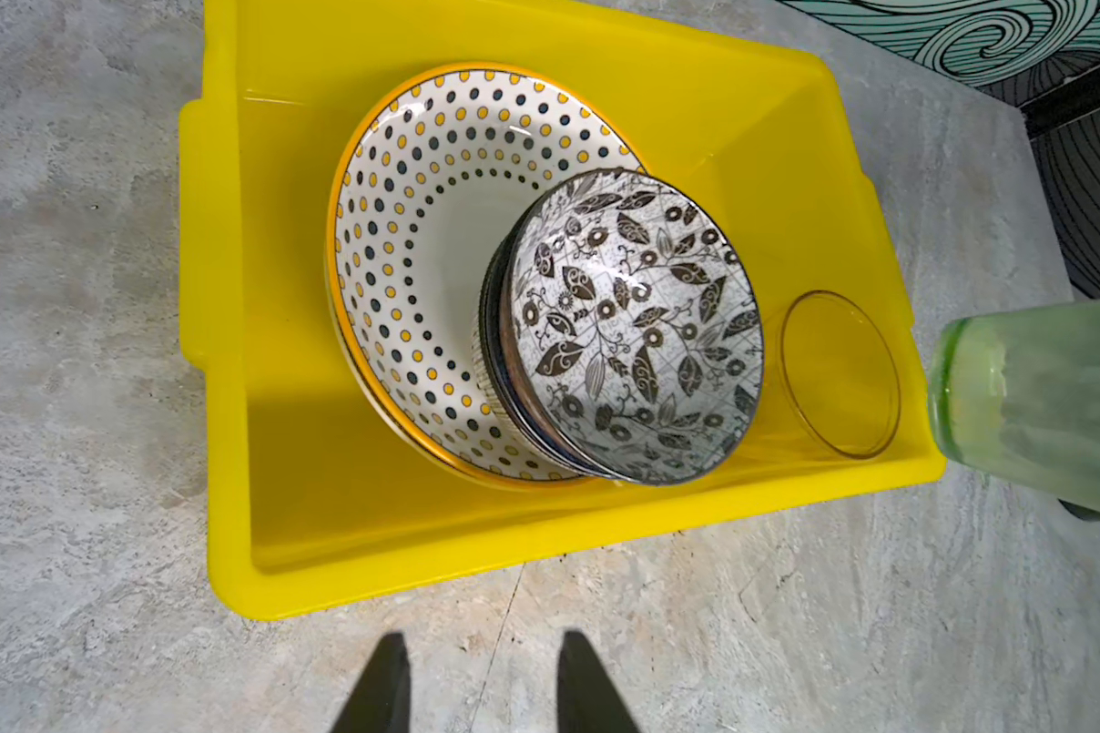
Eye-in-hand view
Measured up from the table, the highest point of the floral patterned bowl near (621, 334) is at 122 millimetres.
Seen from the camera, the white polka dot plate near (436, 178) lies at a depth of 321 millimetres.
